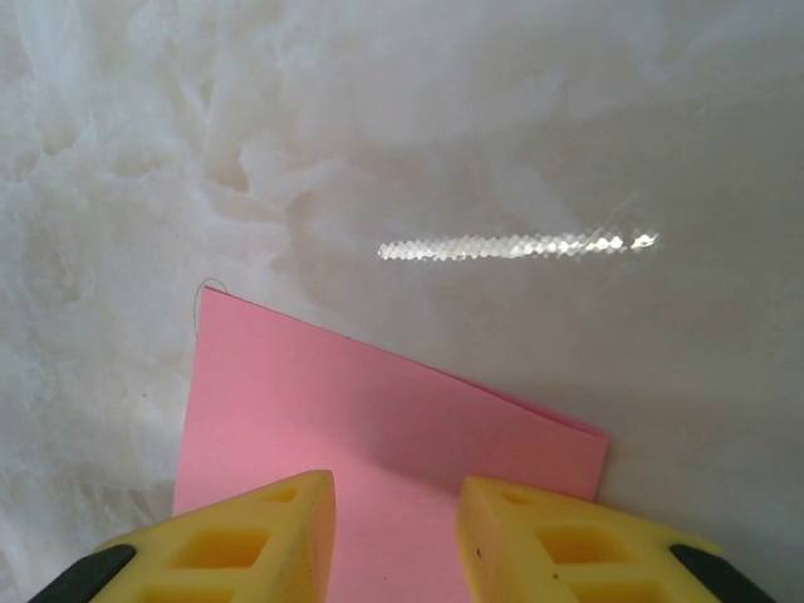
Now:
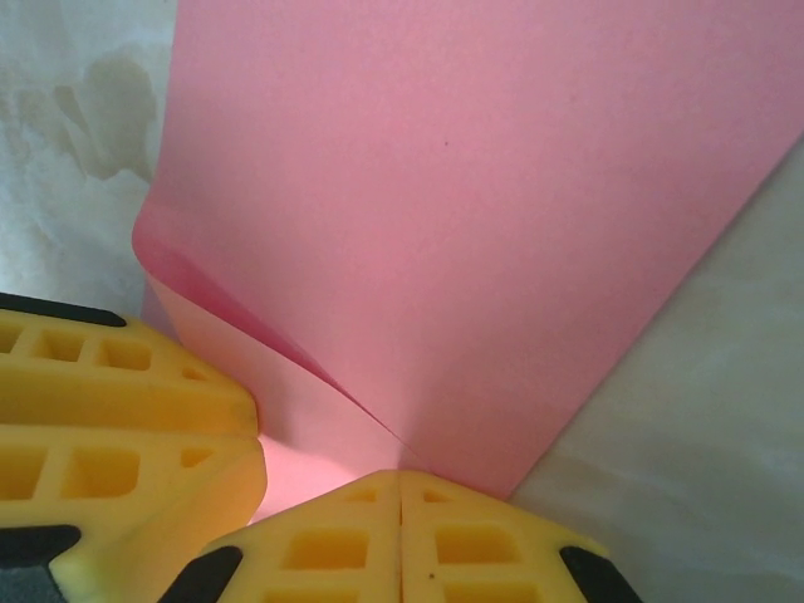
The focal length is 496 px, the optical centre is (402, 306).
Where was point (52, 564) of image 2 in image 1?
out of view
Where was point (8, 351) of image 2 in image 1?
out of view
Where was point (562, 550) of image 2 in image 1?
on the gripper
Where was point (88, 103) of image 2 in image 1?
[155, 504]
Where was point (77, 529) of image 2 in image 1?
out of view
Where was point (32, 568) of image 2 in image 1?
out of view
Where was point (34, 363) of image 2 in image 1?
out of view
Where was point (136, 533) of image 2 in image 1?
out of view
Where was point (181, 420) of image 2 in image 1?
out of view
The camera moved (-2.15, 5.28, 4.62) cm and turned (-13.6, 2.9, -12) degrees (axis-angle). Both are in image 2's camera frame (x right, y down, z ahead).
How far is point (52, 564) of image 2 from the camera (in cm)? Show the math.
Match in image 1: out of view, so can't triangulate
Estimated depth ≈ 6.1 cm
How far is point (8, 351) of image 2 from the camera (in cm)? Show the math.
Match in image 1: out of view, so can't triangulate
Estimated depth ≈ 9.3 cm
